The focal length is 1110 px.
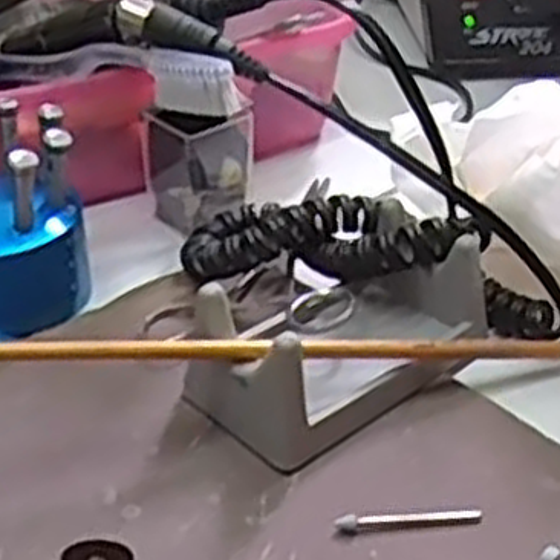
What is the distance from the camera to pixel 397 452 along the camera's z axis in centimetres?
34.8

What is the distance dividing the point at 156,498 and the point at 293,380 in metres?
0.052

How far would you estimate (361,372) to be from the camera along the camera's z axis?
367mm

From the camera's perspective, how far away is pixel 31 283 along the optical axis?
39.9 cm

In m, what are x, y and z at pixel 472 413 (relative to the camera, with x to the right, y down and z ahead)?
(0.063, 0.044, 0.362)

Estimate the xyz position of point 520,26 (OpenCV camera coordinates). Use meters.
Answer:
(0.127, -0.134, 0.570)

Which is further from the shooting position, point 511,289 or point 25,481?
point 511,289

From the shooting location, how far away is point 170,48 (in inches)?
15.40

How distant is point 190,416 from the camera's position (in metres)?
0.362

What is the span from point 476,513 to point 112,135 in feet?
0.800

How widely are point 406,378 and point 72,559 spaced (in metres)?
0.121

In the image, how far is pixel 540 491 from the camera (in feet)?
1.083

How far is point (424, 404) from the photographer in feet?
1.201

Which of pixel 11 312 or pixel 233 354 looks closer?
pixel 233 354

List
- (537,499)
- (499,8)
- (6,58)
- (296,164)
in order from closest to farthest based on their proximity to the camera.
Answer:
(537,499) < (6,58) < (296,164) < (499,8)

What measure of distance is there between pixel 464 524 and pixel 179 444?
92 millimetres

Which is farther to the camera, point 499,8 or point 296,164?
point 499,8

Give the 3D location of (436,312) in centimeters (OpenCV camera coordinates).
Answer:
(5.6, 1.2, 39.2)

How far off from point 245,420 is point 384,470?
45mm

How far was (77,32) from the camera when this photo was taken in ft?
1.435

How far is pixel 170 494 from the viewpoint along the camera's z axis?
33.6 centimetres

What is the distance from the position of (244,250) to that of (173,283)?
3.4cm

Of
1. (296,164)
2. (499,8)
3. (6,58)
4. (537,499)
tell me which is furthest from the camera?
(499,8)
